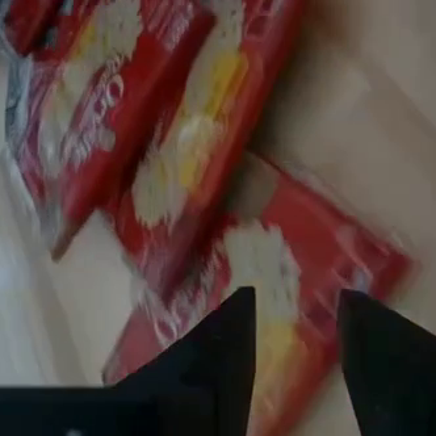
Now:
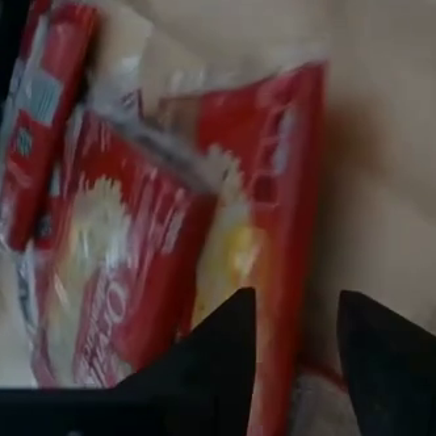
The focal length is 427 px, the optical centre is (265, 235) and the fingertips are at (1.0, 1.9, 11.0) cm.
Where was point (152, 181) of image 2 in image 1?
out of view
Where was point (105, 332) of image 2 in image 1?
[100, 111]
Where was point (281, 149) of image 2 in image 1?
out of view
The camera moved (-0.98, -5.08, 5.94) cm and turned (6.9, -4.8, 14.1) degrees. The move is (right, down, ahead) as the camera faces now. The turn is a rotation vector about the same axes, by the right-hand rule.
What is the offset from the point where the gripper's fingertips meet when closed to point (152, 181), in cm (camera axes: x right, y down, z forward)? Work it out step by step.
In image 1: out of view, so can't triangulate
Estimated depth ≈ 16.3 cm
Right of the camera = (x − centre x) × depth ÷ focal length = (152 − 265) × 16.3 ÷ 427 = -4.3 cm
Down from the camera = (y − centre y) × depth ÷ focal length = (181 − 235) × 16.3 ÷ 427 = -2.1 cm
Offset = (right, down, depth) − fingertips = (-4.3, -2.1, 16.3) − (1.0, 1.9, 11.0) = (-5.3, -4.0, 5.3) cm
Between the fingers? no
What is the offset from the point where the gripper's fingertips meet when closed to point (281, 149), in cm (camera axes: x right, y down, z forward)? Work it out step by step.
In image 1: out of view, so can't triangulate
Estimated depth ≈ 12.3 cm
Right of the camera = (x − centre x) × depth ÷ focal length = (281 − 265) × 12.3 ÷ 427 = 0.5 cm
Down from the camera = (y − centre y) × depth ÷ focal length = (149 − 235) × 12.3 ÷ 427 = -2.5 cm
Offset = (right, down, depth) − fingertips = (0.5, -2.5, 12.3) − (1.0, 1.9, 11.0) = (-0.5, -4.4, 1.3) cm
Between the fingers? no
